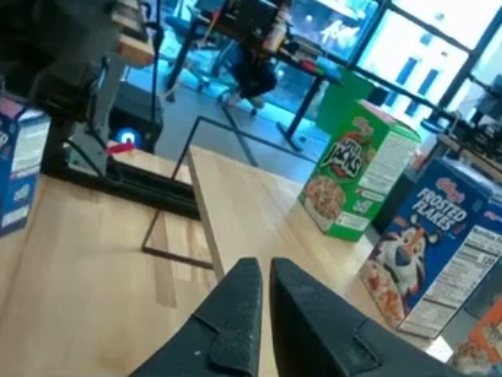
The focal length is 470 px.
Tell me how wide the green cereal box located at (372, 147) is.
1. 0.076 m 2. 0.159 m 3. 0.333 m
1. 0.076 m
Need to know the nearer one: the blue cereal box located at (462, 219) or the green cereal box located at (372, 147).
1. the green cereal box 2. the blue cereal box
2. the blue cereal box
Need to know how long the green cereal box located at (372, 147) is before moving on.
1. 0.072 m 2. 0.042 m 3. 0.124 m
3. 0.124 m
